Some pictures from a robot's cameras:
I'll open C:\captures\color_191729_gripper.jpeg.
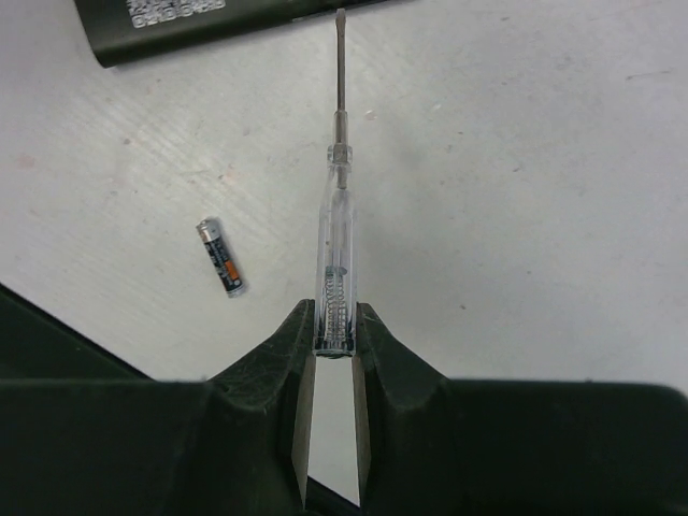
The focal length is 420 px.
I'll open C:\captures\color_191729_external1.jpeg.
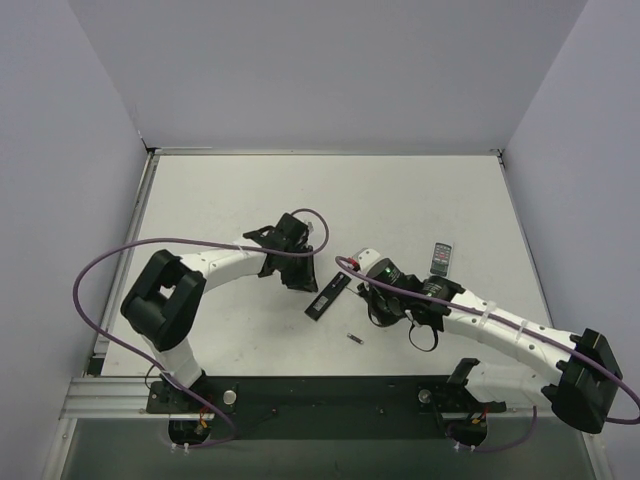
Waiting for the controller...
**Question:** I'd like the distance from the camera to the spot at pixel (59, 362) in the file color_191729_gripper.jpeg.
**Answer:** approximately 9.5 inches

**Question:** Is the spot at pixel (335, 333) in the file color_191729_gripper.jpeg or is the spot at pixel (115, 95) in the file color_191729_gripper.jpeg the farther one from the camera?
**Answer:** the spot at pixel (115, 95) in the file color_191729_gripper.jpeg

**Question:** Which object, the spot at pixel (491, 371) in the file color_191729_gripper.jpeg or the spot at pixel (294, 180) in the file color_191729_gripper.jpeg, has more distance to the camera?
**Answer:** the spot at pixel (491, 371) in the file color_191729_gripper.jpeg

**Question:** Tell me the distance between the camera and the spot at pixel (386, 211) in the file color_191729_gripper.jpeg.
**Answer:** approximately 8.8 inches

